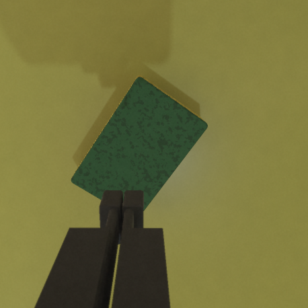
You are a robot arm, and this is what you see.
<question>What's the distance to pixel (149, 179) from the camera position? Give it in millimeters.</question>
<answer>248 millimeters</answer>
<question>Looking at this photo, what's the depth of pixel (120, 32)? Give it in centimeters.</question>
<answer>24.1 centimeters</answer>
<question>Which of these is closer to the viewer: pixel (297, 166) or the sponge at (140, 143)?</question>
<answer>the sponge at (140, 143)</answer>
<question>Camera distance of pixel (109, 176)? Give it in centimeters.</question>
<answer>24.6 centimeters</answer>
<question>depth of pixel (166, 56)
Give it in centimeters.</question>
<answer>24.8 centimeters</answer>
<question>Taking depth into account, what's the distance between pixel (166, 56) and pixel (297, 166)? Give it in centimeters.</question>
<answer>16.2 centimeters</answer>
